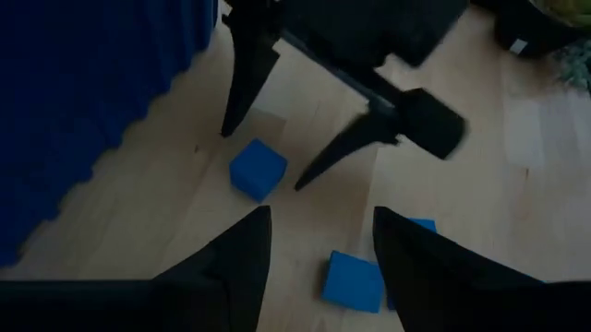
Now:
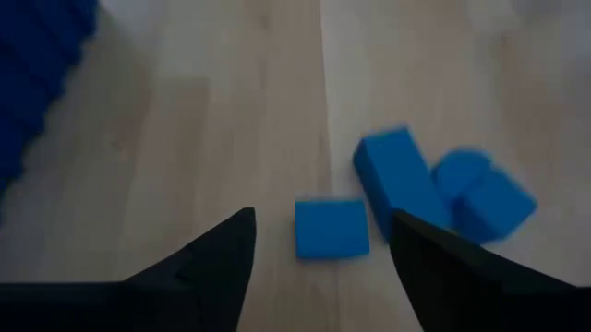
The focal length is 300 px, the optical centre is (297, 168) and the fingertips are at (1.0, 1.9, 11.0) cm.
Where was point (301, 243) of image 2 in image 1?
[328, 288]
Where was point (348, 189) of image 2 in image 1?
[368, 253]
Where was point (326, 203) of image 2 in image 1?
[352, 257]
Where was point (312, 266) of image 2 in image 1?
[325, 308]
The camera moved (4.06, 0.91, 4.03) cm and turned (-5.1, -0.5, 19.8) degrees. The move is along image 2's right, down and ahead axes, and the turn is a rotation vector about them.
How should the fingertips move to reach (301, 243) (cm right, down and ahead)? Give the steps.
Same point in image 1: (328, 288)
Lens distortion: small
Corrected for the turn = (328, 288) rotated by (5.1, 0.5, -19.8) degrees = (363, 241)
Parallax in x = 363 − 301 = 62 px
Pixels from centre = 363 − 297 = 66 px
Depth = (focal length × move right − pixels from centre × move ahead) ÷ parallax = (300 × 4.06 − 66 × 4.03) ÷ 62 = (1218 − 265.98) ÷ 62 = 952.02 ÷ 62 = 15.4 cm
Right of the camera = (x − centre x) × depth ÷ focal length = (301 − 297) × 15.4 ÷ 300 = 0.2 cm
Down from the camera = (y − centre y) × depth ÷ focal length = (243 − 168) × 15.4 ÷ 300 = 3.9 cm
Offset = (right, down, depth) − fingertips = (0.2, 3.9, 15.4) − (1.0, 1.9, 11.0) = (-0.8, 2.0, 4.4) cm
Between the fingers? no
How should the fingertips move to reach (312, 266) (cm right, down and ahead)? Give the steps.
Same point in image 1: (325, 308)
Lens distortion: small
Corrected for the turn = (325, 308) rotated by (5.1, 0.5, -19.8) degrees = (366, 260)
Parallax in x = 366 − 312 = 54 px
Pixels from centre = 366 − 297 = 69 px
Depth = (focal length × move right − pixels from centre × move ahead) ÷ parallax = (300 × 4.06 − 69 × 4.03) ÷ 54 = (1218 − 278.07) ÷ 54 = 939.93 ÷ 54 = 17.4 cm
Right of the camera = (x − centre x) × depth ÷ focal length = (312 − 297) × 17.4 ÷ 300 = 0.9 cm
Down from the camera = (y − centre y) × depth ÷ focal length = (266 − 168) × 17.4 ÷ 300 = 5.7 cm
Offset = (right, down, depth) − fingertips = (0.9, 5.7, 17.4) − (1.0, 1.9, 11.0) = (-0.1, 3.8, 6.4) cm
Between the fingers? no
